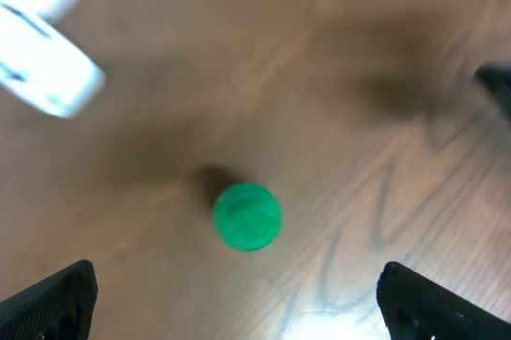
How much is the width of the green cap at (247, 216)? Tell me briefly.
I'd say 0.067 m.
